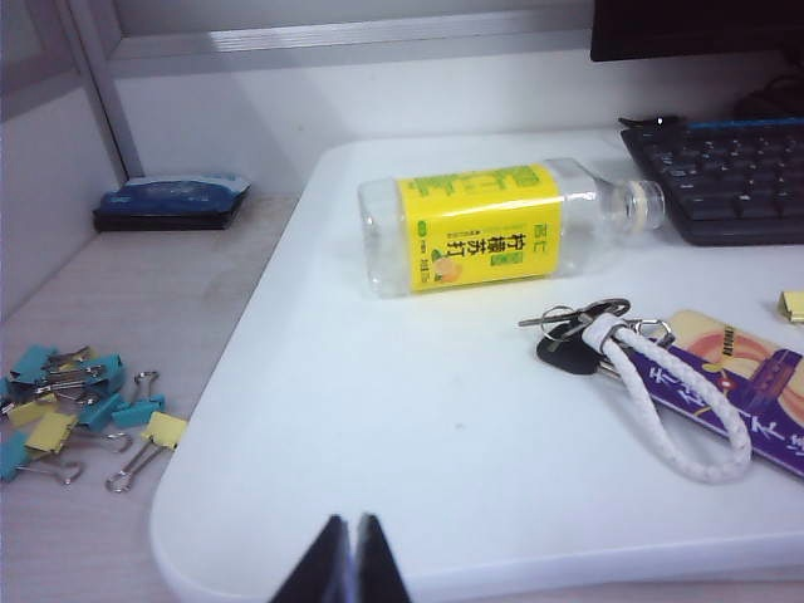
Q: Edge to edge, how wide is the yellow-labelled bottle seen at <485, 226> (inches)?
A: 2.5 inches
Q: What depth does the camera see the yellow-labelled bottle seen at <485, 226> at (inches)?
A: 11.9 inches
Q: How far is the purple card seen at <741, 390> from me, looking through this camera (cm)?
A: 23.8 centimeters
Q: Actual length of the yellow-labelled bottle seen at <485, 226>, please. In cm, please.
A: 17.5 centimeters
